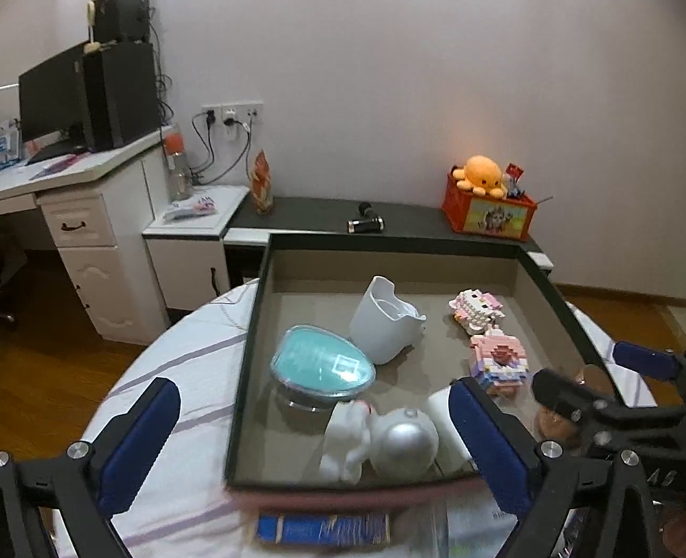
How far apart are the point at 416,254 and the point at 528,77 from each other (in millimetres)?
1214

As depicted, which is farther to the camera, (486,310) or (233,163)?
(233,163)

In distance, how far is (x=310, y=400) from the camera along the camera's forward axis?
0.678ft

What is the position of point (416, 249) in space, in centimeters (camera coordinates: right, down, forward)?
(7.6, -3.0, 33.0)

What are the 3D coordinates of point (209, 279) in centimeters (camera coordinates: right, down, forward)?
(-46.6, 0.1, 107.5)

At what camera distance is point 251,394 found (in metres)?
0.197

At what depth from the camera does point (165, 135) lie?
3.344 ft

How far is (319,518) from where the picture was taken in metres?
0.152

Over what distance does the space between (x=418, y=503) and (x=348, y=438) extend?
0.062m

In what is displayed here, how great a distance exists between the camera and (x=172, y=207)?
1.075 m

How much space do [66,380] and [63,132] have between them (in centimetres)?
110.6

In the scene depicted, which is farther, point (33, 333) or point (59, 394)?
point (33, 333)

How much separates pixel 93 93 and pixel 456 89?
4.185 ft

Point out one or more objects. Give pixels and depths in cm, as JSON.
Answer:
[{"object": "striped desk", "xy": [192, 361], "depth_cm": 24.5}, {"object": "tray", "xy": [394, 245], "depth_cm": 32.6}]

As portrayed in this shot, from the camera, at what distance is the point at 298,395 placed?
206 millimetres

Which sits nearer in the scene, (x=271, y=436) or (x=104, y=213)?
(x=271, y=436)

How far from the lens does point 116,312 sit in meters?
0.984

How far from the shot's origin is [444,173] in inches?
48.62
